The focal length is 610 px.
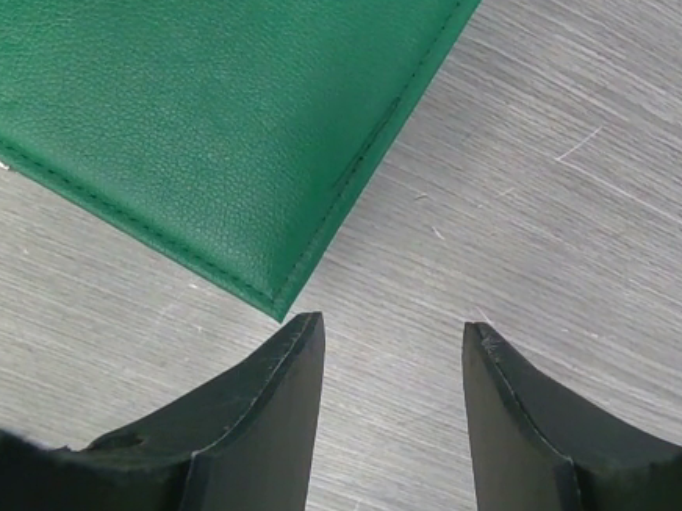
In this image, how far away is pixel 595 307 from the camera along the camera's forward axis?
11.77 inches

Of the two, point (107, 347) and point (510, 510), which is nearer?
point (510, 510)

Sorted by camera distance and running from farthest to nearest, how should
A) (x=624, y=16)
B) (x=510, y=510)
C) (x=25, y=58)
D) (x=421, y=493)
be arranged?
(x=421, y=493) → (x=624, y=16) → (x=25, y=58) → (x=510, y=510)

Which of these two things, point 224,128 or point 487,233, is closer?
point 224,128

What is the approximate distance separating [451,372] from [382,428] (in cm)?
4.4

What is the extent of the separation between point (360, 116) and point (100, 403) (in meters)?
0.19

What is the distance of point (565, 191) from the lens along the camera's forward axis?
0.952 ft

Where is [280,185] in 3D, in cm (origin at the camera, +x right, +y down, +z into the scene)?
(-1.8, -2.2, 19.2)

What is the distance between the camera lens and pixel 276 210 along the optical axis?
19.3 centimetres

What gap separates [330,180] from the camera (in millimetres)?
195

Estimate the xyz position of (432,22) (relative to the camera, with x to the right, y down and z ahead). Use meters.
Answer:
(0.029, -0.073, 0.191)

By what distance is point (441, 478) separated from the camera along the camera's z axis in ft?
1.00

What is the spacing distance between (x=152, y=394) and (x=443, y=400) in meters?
0.14

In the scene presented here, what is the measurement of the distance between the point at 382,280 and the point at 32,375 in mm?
164

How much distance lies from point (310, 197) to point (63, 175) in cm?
7.2

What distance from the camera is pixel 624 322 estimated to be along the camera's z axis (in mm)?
301

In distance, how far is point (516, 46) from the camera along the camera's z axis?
0.918ft

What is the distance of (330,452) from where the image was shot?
30.1 cm

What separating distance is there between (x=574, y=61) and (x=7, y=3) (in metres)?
0.23

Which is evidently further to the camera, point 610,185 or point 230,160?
point 610,185

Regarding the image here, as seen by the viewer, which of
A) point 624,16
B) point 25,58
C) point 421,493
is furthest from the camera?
point 421,493

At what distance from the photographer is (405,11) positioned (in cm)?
18.8

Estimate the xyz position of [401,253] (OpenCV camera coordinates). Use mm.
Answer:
(29, -1, 290)
